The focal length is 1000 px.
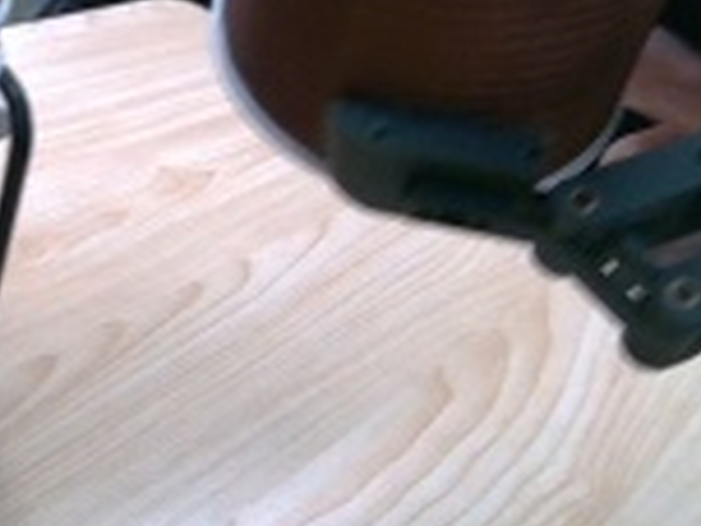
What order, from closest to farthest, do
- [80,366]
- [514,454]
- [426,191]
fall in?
[426,191] → [80,366] → [514,454]

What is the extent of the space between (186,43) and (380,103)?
1.604ft

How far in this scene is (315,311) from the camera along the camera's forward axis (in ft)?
1.477

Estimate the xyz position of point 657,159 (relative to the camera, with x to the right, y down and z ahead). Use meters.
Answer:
(0.053, -0.019, 0.190)

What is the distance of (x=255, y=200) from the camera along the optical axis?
1.679 feet

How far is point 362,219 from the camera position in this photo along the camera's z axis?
529 millimetres

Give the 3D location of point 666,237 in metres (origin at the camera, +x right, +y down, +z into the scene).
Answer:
(0.053, -0.005, 0.188)

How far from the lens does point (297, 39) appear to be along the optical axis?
0.635 ft

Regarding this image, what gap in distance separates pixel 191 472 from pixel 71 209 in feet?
0.530

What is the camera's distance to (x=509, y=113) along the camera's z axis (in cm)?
19.2

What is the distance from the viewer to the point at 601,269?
18.5 cm

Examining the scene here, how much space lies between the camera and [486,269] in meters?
0.523

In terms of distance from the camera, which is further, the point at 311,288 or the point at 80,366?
the point at 311,288

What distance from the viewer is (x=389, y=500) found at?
1.208 ft

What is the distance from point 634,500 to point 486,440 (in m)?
0.057

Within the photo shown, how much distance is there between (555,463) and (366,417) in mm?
75

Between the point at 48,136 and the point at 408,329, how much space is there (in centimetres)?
20.7

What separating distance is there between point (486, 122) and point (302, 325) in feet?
0.843

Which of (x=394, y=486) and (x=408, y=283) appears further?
(x=408, y=283)

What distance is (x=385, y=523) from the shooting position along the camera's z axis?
35.9 cm

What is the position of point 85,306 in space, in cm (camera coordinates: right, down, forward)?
(-10.9, 1.8, 40.2)

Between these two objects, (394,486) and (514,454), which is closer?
(394,486)

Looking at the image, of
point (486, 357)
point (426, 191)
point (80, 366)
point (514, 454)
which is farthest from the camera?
point (486, 357)
